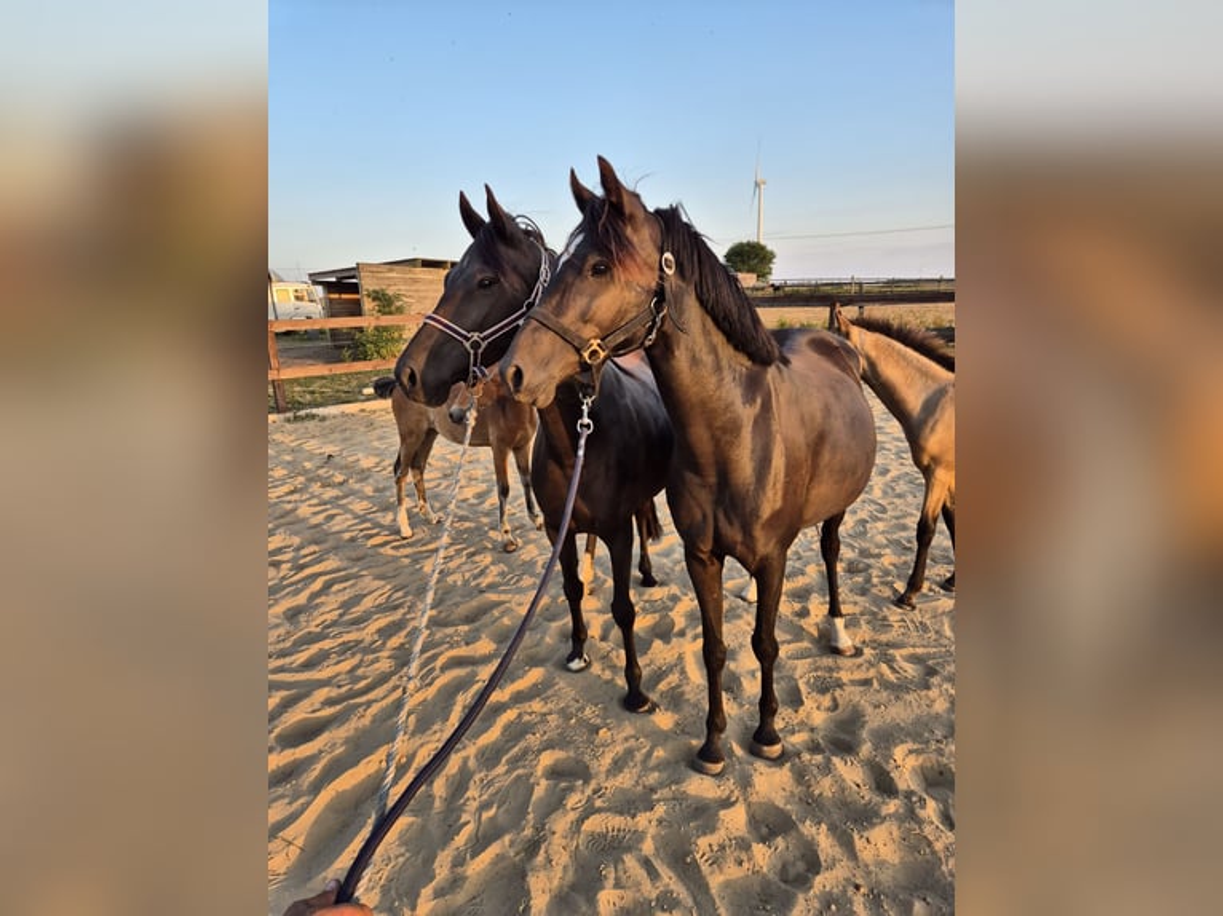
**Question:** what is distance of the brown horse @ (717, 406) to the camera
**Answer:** roughly 2.20 metres

